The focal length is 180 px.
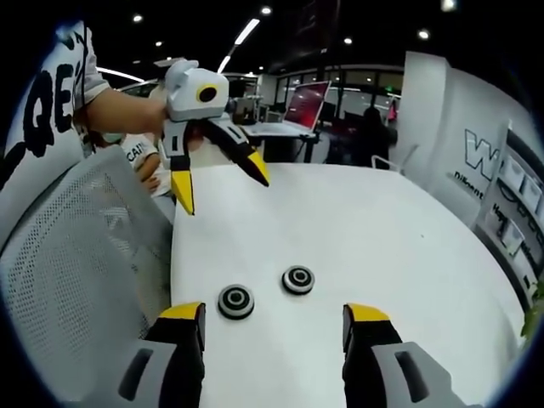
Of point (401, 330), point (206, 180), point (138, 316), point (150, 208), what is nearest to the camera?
point (138, 316)

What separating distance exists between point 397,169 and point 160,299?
7.232 feet

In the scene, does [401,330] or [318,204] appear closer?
[401,330]

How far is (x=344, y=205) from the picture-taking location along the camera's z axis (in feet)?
1.474

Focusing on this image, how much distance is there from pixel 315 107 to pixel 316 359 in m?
0.768

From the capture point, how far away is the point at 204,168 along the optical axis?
0.542 metres

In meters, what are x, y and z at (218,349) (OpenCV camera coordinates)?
(-0.061, 0.147, 0.151)

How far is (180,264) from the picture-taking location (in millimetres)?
237

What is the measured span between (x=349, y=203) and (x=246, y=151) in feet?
1.149

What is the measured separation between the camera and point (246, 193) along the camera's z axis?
0.434m

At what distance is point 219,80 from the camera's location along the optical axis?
0.165m

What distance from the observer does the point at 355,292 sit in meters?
0.235

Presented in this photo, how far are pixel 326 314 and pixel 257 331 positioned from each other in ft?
0.306

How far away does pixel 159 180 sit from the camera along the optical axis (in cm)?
83.4

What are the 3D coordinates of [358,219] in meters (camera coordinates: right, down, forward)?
(0.203, 0.009, 0.401)

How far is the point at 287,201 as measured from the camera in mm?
422

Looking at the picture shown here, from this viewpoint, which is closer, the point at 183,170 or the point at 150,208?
the point at 183,170

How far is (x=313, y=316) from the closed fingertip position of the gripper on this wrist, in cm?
11.0

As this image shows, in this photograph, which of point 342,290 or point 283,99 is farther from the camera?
point 283,99

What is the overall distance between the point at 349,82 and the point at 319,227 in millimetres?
4461

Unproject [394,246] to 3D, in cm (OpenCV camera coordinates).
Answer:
(27.1, 6.9, 33.5)

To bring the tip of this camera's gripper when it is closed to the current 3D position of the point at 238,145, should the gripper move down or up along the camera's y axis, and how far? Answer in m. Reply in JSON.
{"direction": "up", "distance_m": 0.151}

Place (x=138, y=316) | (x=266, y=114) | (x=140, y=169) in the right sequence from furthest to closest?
(x=266, y=114)
(x=140, y=169)
(x=138, y=316)

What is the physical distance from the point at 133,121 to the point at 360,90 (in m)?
4.316

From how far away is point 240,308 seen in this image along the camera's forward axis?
0.182m

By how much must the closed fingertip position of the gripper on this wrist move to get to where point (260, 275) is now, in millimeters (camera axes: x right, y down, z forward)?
(-23, 23, 120)

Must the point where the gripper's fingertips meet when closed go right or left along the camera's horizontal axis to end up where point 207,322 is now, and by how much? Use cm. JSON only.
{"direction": "left", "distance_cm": 8.2}
